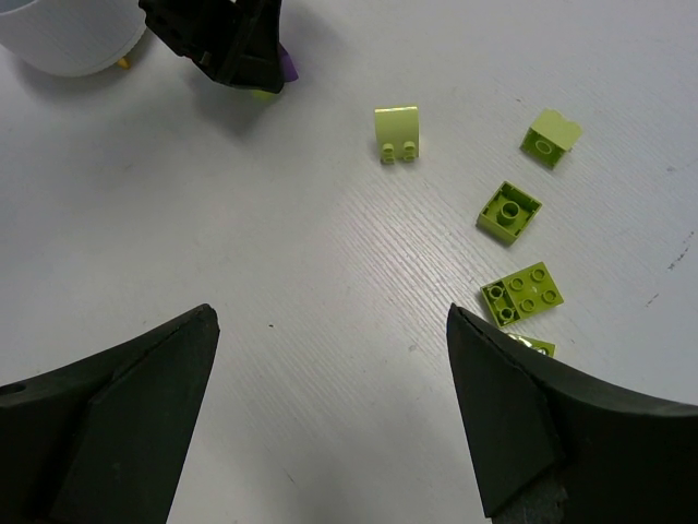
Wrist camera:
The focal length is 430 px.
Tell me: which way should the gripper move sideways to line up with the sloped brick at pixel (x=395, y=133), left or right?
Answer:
Right
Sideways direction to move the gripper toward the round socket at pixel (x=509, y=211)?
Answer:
Right
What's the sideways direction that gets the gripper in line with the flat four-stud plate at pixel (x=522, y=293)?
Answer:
Right
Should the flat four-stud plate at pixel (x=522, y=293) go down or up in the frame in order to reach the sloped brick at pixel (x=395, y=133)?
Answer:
Up
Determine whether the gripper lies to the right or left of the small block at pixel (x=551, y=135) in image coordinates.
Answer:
Left
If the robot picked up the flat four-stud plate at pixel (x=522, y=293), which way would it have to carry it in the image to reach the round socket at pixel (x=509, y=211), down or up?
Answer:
Up
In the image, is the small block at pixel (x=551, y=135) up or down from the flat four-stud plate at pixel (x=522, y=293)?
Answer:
Up
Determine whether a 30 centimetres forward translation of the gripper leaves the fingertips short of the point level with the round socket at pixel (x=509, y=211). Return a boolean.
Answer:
False
